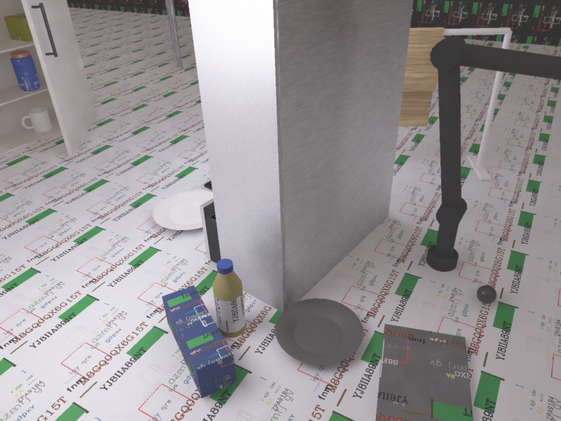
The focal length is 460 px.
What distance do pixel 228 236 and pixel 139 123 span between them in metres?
1.137

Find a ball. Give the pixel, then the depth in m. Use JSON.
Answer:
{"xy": [487, 294], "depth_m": 0.949}

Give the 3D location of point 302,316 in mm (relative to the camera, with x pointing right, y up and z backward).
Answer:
(46, -218, -948)

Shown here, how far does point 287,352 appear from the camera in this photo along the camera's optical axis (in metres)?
0.855

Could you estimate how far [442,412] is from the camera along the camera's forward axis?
0.753 metres

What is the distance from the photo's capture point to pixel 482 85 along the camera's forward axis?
7.206ft

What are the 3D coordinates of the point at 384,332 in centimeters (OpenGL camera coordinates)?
(20.5, -23.9, -90.1)

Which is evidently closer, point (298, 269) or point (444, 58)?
point (444, 58)

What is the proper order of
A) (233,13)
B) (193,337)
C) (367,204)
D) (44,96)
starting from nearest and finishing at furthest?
1. (233,13)
2. (193,337)
3. (367,204)
4. (44,96)

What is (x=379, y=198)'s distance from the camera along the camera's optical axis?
46.21 inches

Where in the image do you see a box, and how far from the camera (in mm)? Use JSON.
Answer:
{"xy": [200, 341], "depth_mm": 811}

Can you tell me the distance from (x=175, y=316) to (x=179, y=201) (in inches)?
21.51

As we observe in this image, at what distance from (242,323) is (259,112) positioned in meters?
0.418

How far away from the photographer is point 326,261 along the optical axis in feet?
3.422

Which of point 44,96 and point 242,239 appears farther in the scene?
point 44,96

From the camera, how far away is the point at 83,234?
123.5 cm

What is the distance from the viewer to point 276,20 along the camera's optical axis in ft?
2.167

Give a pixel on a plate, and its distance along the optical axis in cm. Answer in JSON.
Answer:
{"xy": [319, 331], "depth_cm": 91.6}

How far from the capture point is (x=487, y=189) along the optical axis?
1374 millimetres

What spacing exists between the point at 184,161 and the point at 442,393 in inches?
44.27
